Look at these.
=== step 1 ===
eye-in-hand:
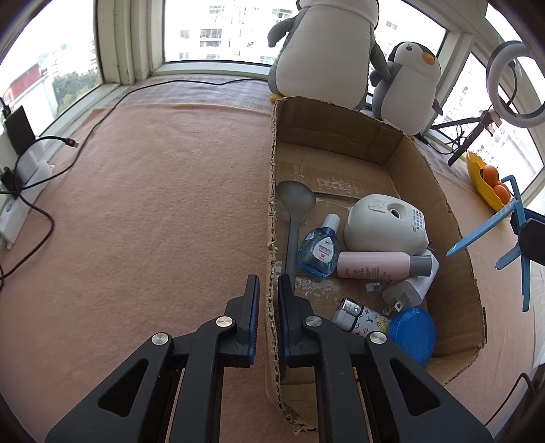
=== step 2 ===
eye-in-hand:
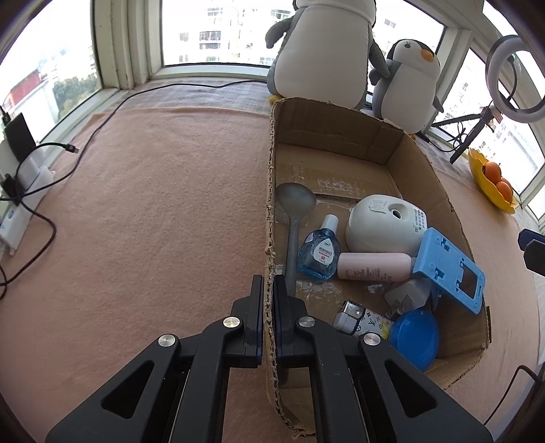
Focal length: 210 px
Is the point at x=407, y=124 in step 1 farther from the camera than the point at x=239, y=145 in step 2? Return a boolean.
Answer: true
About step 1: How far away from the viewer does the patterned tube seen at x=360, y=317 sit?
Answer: 4.9 inches
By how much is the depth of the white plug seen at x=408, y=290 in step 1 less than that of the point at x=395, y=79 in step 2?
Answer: 5.5 inches
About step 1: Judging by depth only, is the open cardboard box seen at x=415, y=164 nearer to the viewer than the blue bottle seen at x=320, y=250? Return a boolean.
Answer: false
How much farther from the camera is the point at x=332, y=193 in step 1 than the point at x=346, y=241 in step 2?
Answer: 1.4 inches
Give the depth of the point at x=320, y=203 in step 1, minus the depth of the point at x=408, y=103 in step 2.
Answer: -3.5 inches
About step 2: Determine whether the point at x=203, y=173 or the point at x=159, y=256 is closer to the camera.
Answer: the point at x=159, y=256
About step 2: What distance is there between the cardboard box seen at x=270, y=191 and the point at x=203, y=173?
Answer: 4.5 inches
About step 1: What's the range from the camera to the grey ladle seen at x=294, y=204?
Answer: 7.0 inches
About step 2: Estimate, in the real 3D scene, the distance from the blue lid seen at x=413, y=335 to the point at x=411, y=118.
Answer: 15.4 inches
